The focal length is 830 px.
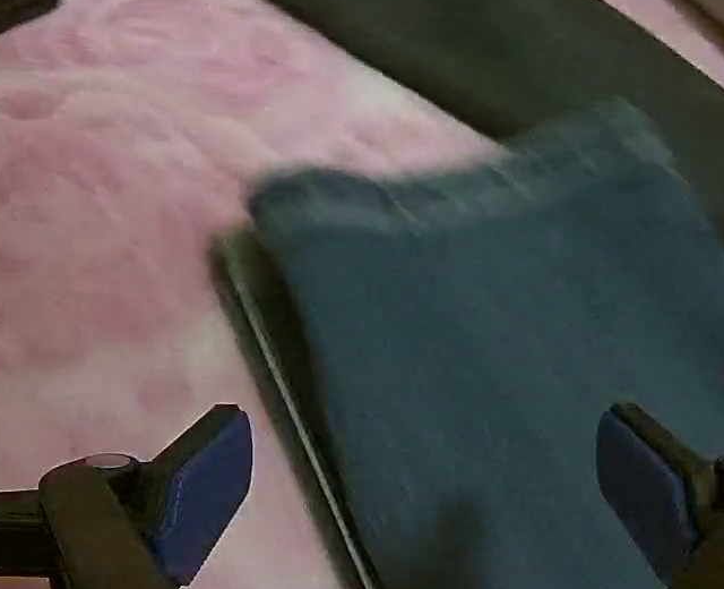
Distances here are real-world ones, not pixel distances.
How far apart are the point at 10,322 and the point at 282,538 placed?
0.266ft

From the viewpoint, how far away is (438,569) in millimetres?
178

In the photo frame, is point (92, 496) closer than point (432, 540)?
Yes

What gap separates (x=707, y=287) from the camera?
24.8cm

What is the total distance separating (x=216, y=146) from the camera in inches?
9.42

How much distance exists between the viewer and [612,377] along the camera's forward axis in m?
0.223

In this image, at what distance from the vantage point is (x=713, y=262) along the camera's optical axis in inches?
9.92

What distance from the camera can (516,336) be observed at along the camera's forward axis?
0.222m

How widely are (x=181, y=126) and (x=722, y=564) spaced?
0.204m

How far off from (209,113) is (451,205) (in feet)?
0.255

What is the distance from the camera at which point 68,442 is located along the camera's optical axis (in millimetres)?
176

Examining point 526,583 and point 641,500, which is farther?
point 526,583

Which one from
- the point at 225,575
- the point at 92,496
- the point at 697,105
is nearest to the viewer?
the point at 92,496

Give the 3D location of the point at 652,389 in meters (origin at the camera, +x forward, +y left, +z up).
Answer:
(0.224, -0.081, -0.027)

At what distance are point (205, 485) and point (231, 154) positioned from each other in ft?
0.489

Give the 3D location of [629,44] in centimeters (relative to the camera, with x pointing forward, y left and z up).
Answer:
(33.3, -11.4, 10.5)

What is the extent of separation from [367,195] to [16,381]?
110 millimetres

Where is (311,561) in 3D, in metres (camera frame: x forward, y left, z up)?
(0.177, 0.011, -0.058)

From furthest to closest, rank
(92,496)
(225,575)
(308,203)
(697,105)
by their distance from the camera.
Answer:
(697,105), (308,203), (225,575), (92,496)

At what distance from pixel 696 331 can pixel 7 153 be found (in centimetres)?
20.7

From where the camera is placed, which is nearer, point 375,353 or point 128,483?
point 128,483

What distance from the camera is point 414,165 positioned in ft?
0.853

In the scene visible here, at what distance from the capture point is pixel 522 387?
8.41 inches
